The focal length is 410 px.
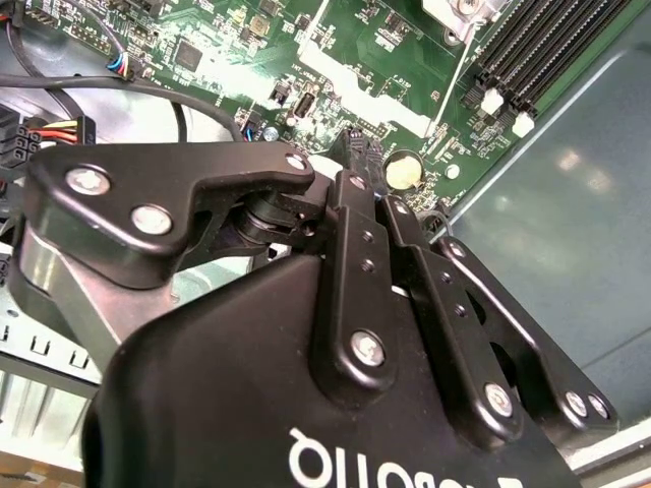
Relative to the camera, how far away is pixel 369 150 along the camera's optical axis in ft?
0.53

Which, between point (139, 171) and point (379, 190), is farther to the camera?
point (379, 190)

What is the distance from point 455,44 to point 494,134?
52 millimetres

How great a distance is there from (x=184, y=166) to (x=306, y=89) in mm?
125

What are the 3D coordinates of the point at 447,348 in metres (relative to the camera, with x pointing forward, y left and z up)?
(0.082, -0.025, -0.021)

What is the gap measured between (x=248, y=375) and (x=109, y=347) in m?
0.03

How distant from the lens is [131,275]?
0.234ft

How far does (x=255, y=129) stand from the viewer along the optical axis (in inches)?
8.31

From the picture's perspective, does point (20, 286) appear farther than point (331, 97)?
No

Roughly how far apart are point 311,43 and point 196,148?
0.12 metres

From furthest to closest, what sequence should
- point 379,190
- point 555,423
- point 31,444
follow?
point 31,444 → point 379,190 → point 555,423

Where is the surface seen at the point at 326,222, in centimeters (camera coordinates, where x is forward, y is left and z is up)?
(11.4, -0.1, 0.6)

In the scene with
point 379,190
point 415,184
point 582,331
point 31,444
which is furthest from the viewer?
point 31,444

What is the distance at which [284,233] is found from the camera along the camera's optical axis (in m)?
0.12

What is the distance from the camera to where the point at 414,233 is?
0.12 meters

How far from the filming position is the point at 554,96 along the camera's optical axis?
0.639 ft

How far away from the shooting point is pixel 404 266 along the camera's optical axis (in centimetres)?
10.9

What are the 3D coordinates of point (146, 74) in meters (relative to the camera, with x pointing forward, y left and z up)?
(0.196, 0.086, 0.082)

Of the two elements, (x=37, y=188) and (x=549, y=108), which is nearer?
(x=37, y=188)

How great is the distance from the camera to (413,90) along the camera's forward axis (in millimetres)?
197

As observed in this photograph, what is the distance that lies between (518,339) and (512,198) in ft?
0.41

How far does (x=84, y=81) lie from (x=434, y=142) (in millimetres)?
173

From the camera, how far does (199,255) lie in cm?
10.2
